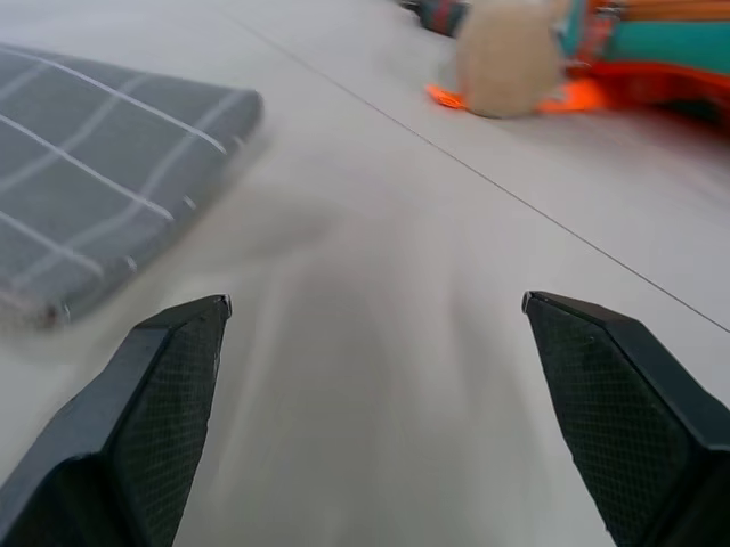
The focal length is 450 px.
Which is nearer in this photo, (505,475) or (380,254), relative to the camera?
(505,475)

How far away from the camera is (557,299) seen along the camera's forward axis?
0.10m

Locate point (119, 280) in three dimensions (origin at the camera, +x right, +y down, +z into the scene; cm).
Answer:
(-7.6, 0.3, 14.3)

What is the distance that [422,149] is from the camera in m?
0.27

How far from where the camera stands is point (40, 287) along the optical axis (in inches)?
5.01

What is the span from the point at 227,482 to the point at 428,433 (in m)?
0.05

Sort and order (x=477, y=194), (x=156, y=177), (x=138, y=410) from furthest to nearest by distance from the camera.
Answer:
(x=477, y=194)
(x=156, y=177)
(x=138, y=410)

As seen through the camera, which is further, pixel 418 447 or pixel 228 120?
pixel 228 120

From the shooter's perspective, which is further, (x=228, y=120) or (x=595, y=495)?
(x=228, y=120)

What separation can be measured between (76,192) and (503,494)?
164 millimetres

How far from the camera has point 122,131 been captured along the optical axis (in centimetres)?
17.3

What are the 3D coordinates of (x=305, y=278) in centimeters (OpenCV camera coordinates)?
(-2.0, 0.2, 17.0)

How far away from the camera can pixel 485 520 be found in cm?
10.6

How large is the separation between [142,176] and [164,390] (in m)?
0.12

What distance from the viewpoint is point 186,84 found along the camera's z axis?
189 millimetres

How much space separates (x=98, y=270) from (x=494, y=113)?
262 mm

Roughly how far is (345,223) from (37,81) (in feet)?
0.46

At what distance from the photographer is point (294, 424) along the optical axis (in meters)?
0.12

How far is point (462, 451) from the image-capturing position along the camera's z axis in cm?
11.9

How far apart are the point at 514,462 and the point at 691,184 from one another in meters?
0.24

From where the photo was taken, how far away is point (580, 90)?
309 millimetres

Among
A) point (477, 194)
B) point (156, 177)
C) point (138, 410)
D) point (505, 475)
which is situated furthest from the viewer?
point (477, 194)

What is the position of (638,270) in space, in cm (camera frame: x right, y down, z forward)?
(12.0, -0.1, 19.2)
